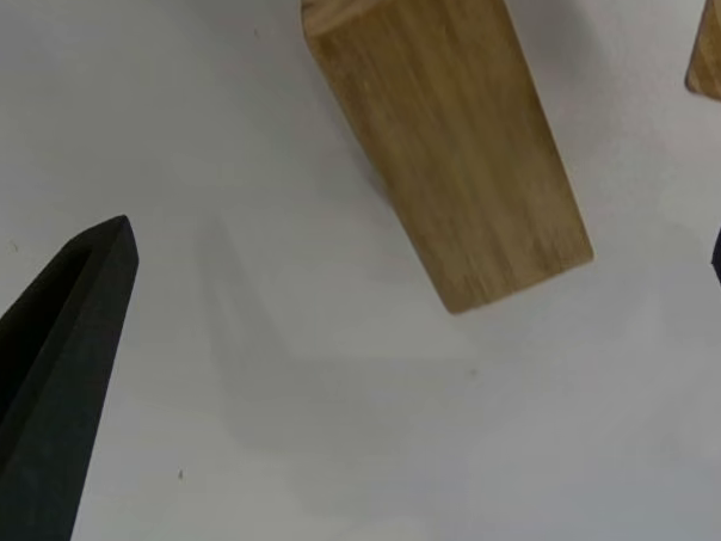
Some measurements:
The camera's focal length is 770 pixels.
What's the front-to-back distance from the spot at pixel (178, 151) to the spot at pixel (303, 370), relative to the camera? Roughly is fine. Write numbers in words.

four centimetres

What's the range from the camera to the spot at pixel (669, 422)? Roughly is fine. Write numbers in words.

twenty-one centimetres

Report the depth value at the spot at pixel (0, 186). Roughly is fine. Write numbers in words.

sixteen centimetres

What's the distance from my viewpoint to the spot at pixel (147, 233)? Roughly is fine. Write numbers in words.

sixteen centimetres

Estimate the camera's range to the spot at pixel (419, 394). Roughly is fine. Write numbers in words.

twenty centimetres

